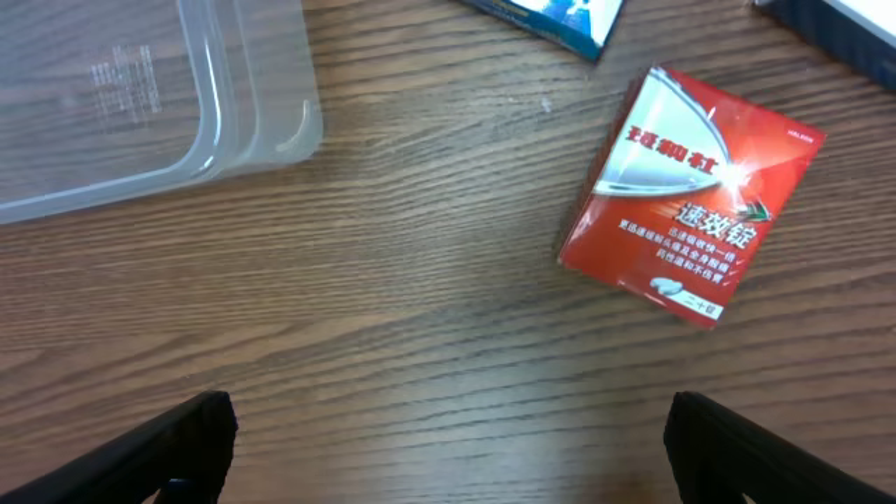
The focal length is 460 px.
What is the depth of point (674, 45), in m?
0.20
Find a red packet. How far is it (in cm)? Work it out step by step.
Position in the image: (704, 160)
Edges: (646, 295), (733, 96)
Apparent span = √((733 − 646)² + (295 − 96)²) = 217 px
Physical span ≈ 8.4 cm
Distance = focal length × physical span ÷ apparent span = 460 × 8.4 ÷ 217 = 17.8 cm
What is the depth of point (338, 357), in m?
0.26
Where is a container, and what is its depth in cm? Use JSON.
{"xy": [160, 91], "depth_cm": 24.7}
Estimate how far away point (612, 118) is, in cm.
20.8
